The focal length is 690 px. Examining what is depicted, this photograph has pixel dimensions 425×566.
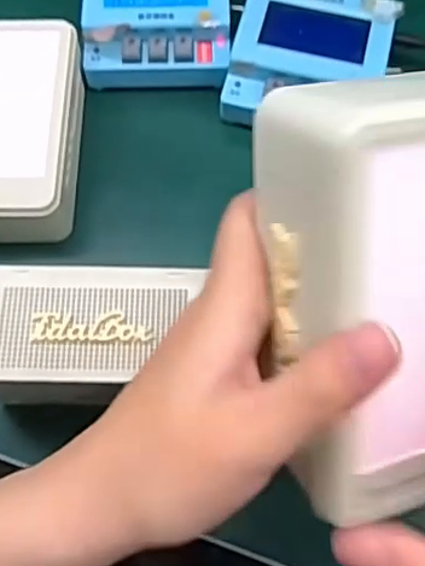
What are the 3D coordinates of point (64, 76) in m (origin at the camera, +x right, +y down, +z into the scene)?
(-0.095, -0.132, 0.426)

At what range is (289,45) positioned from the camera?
0.442 m

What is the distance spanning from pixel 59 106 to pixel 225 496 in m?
0.289

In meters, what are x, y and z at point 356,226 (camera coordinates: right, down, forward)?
(0.040, -0.017, 0.194)

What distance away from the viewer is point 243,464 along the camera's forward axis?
204 mm

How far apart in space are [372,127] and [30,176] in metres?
0.267

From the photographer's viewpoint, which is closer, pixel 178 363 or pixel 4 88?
pixel 178 363

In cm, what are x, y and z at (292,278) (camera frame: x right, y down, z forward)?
(2.5, -0.3, 22.4)

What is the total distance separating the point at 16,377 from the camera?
12.68 inches

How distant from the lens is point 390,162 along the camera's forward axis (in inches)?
7.54

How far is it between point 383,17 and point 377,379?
33.4cm

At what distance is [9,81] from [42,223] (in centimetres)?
9.4

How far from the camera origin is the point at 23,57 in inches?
16.82

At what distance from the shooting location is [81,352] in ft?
1.063

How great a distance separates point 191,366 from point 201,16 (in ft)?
1.001

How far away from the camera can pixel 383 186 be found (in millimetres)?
193

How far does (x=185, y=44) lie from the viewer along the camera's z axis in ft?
1.490

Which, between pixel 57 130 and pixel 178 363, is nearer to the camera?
pixel 178 363

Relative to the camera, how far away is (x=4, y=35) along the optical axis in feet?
1.415

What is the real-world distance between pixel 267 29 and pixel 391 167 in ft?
0.948
